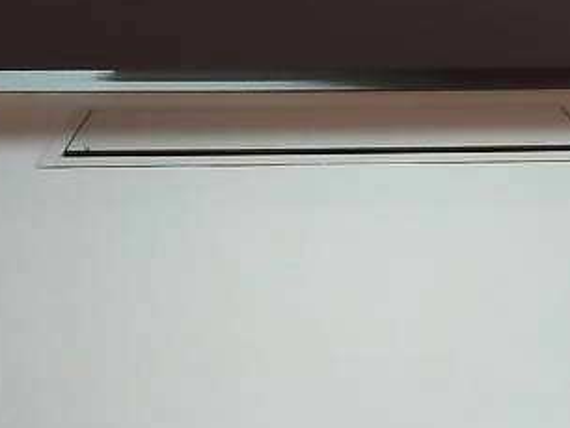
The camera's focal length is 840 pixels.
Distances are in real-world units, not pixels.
Kindly provide the distance between the spot at pixel (34, 254) and the spot at pixel (271, 307). Round it. Reply in plain English.
Roughly 0.15m.
what depth is the spot at pixel (444, 386) at
Round it. Reply in plain English.
Somewhere near 0.36m.
Give the depth of the spot at pixel (271, 307) relative to the camera. Round it. Reply in plain English.
Around 0.43m.
Distance from camera to the spot at pixel (82, 365): does it exceed 0.23m?
yes
So how far away from us is the spot at pixel (440, 188) in this picture? Round it. Reply in plain English.
Its depth is about 0.54m.
distance camera the spot at pixel (285, 415)
Round it. Reply in plain English.
About 0.35m from the camera.
